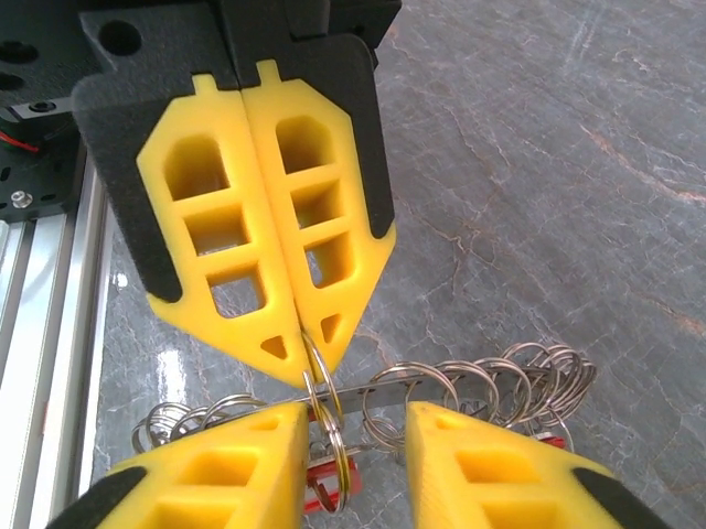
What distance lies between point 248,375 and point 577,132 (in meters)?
0.32

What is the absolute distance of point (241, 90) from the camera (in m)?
0.08

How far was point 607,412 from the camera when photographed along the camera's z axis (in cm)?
23.7

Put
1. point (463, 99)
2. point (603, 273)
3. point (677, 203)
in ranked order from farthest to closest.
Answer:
point (463, 99)
point (677, 203)
point (603, 273)

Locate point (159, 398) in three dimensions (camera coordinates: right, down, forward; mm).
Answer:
(-114, 80, 248)

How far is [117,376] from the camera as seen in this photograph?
25.6cm

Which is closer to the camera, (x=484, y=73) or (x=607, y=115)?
(x=607, y=115)

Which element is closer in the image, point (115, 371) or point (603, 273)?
point (115, 371)

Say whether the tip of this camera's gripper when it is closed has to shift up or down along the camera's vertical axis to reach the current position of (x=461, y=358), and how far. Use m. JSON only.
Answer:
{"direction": "down", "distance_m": 0.023}

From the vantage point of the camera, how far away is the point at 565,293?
0.28m

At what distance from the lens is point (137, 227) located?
75mm

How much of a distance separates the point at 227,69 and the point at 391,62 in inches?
15.17

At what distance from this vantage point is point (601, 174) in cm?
33.4

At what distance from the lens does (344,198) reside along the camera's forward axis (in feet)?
0.29

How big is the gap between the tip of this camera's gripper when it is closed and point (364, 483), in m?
0.15

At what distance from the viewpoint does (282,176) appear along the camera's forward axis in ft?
0.28

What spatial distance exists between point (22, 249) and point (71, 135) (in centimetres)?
10.8

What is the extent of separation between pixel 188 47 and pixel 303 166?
0.03 metres

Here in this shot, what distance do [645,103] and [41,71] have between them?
1.462 ft

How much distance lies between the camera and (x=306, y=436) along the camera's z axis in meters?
0.09

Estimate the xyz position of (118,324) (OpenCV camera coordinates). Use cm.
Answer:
(-15.3, 4.1, 27.5)

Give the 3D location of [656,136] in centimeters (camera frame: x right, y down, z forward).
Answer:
(25.0, -10.4, 35.6)

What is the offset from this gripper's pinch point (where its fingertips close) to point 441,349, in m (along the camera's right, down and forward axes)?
(0.050, 0.018, 0.166)

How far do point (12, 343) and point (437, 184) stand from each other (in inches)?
12.12

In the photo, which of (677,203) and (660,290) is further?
(677,203)

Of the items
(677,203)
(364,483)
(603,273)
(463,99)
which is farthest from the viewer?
(463,99)

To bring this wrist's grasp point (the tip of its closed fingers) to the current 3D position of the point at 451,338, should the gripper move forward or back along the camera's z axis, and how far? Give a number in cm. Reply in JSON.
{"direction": "forward", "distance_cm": 17.0}
